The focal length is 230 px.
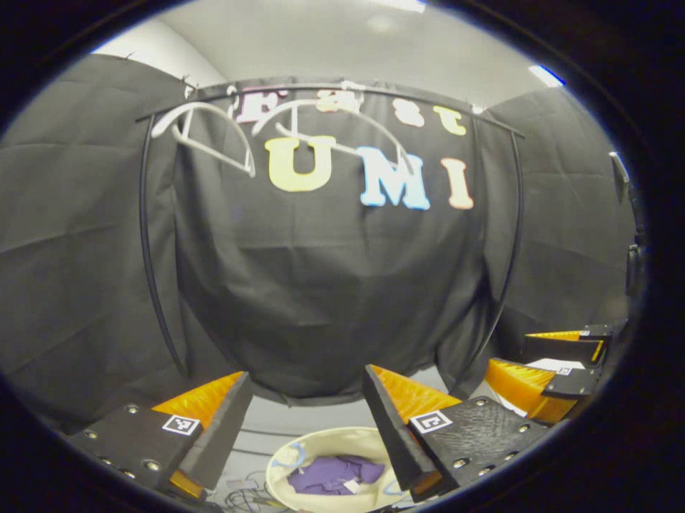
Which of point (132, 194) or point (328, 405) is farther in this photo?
point (328, 405)

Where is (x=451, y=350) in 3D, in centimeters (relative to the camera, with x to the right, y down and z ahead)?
(66.8, 60.7, 113.3)

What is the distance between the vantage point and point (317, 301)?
2.955ft

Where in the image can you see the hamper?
[281,463]

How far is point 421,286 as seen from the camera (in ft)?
3.09

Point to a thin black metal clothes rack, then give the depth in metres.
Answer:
(145, 235), 0.372 metres

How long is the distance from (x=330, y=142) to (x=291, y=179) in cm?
25.7

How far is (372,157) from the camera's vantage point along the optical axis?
0.89 meters

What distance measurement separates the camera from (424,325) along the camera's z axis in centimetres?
100.2

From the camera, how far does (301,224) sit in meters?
0.87

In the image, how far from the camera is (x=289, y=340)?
2.968ft

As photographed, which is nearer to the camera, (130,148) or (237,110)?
(130,148)

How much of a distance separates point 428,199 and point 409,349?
0.80 m

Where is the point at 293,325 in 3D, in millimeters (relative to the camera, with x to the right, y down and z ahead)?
(-195, 327, 895)

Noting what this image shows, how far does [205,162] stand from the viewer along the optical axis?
82.1 cm

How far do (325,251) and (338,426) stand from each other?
0.95m

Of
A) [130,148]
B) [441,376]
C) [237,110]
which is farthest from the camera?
[441,376]

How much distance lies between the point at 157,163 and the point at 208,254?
622mm

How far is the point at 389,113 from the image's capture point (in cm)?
89.3
